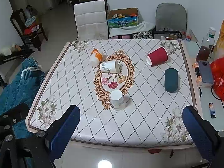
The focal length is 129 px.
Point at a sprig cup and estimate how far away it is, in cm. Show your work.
Position in the image: (109, 66)
Edge pixels: (99, 66), (119, 66)
Span in the image = 119 - 99 = 20 px
Actual span ≈ 10.1 cm
Depth = focal length · actual span / span in the image = 129 · 10.1 / 20 = 65.1 cm
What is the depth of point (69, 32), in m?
2.484
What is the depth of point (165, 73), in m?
0.627
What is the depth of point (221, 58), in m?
0.590
